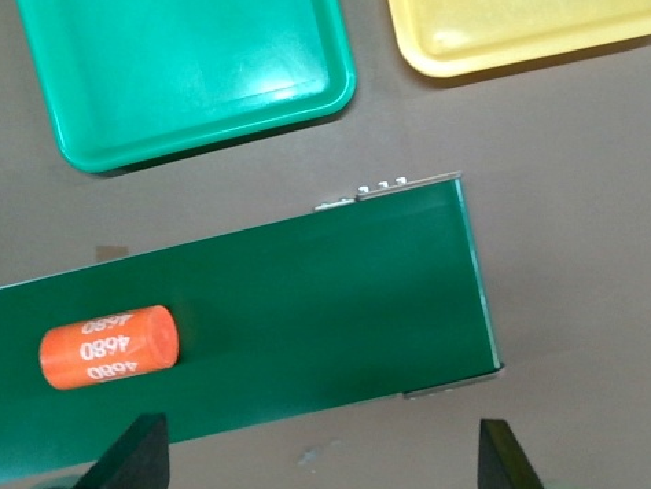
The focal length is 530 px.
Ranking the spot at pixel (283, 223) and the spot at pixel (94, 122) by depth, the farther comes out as the spot at pixel (94, 122).
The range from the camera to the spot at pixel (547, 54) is 41 centimeters.
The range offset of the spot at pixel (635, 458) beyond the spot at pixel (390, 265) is 7 centimeters.
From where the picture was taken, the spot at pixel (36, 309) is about 42 centimeters away.
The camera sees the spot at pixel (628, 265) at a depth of 45 centimeters.
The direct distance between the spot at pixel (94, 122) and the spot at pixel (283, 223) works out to 21 centimeters.
